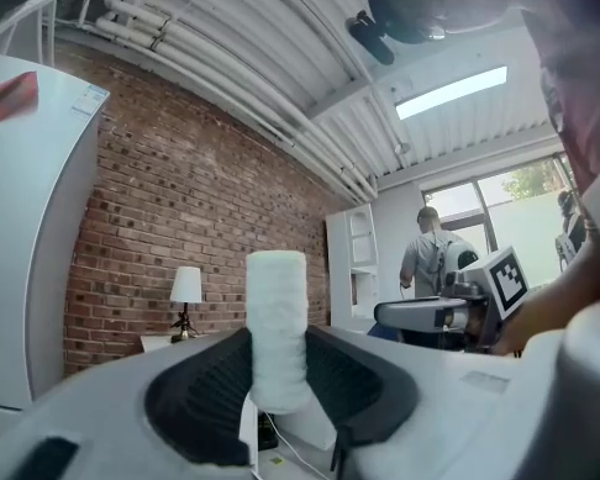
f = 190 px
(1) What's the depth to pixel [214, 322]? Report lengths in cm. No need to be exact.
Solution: Approximately 102 centimetres.
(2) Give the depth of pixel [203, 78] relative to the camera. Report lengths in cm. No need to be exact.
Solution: The camera is 105 centimetres from pixel [203, 78].
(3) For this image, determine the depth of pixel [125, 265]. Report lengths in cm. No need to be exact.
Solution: I'd say 69 centimetres.
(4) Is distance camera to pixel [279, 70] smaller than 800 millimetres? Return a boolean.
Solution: False
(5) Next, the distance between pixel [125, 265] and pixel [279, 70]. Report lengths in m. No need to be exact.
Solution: I'd say 2.02 metres.
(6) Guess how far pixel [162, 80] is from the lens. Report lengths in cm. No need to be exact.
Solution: Looks like 94 centimetres.
